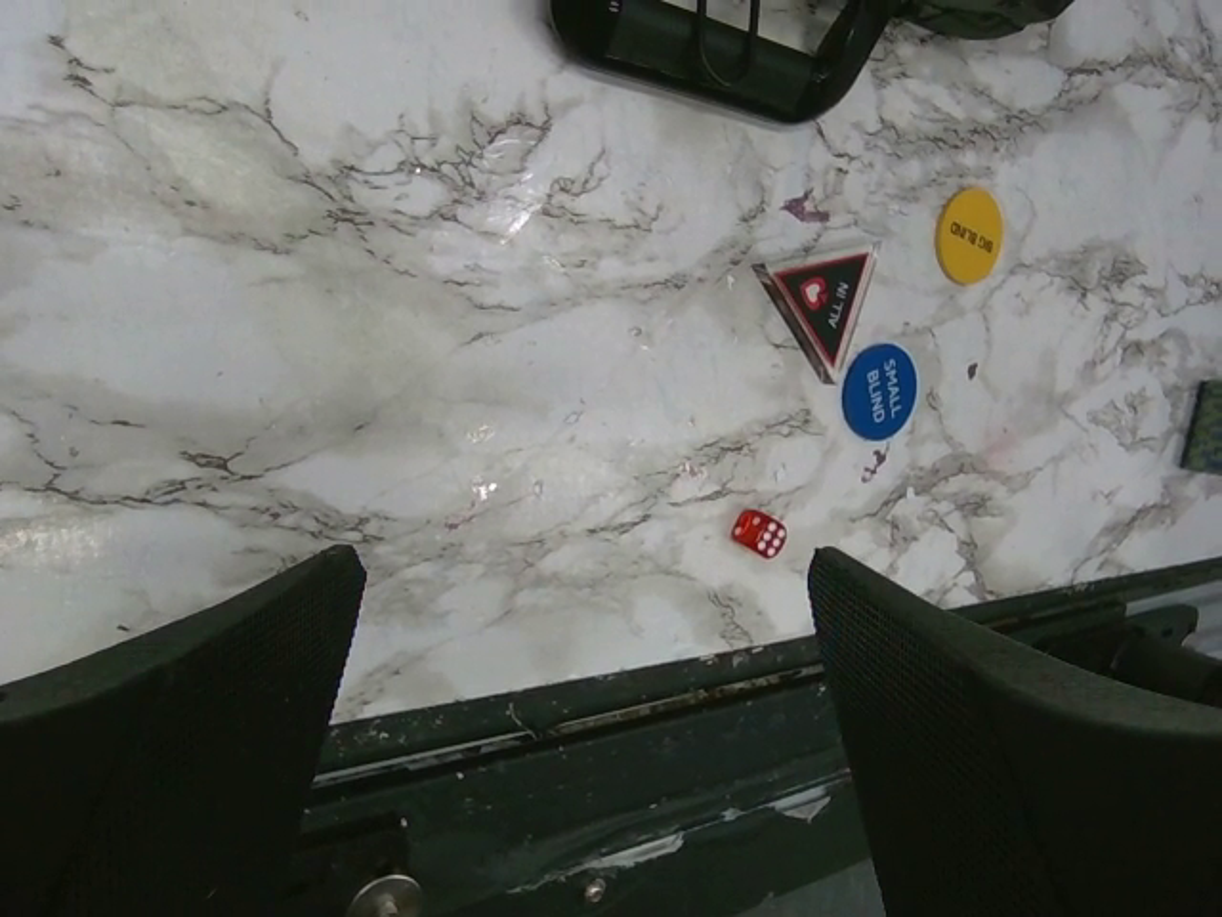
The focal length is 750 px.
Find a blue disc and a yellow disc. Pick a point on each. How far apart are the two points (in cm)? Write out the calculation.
Blue disc: at (879, 390), depth: about 37.4 cm
Yellow disc: at (970, 235), depth: about 38.5 cm
Offset across the image: about 9.7 cm
Depth offset = 38.5 - 37.4 = 1.1 cm
Distance = sqrt(offset across the image^2 + depth offset^2) = sqrt(9.7^2 + 1.1^2) = 9.8 cm
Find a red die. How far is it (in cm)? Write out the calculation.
Position in the image: (758, 533)
Opposite edges: (736, 519), (783, 545)
Size in the image = sqrt((783 - 736)^2 + (545 - 519)^2) = 54 px
Real size: about 2.4 cm
Depth = focal length * real size / size in the image = 750 * 2.4 / 54 = 33.3 cm
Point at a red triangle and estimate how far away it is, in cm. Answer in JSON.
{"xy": [825, 306], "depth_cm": 34.3}
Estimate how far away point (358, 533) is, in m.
0.269
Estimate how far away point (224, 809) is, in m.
0.099
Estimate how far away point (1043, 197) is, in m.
0.413
